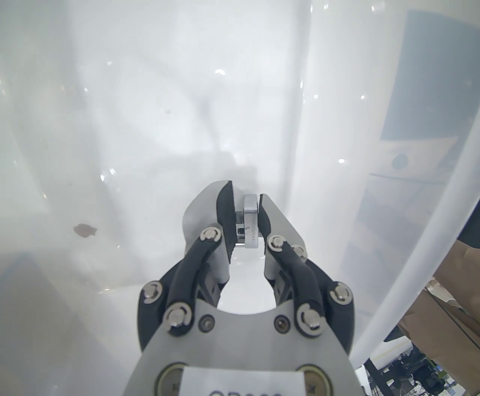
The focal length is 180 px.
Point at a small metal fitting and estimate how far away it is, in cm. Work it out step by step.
Pixel: (251, 228)
Edge pixels: (247, 194), (247, 248)
Size in the image = 248 − 194 = 54 px
Physical size ≈ 3.9 cm
Distance = focal length × physical size / size in the image = 180 × 3.9 / 54 = 13.0 cm
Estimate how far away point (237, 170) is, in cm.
13.3
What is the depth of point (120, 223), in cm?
12.7
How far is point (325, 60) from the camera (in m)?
0.113
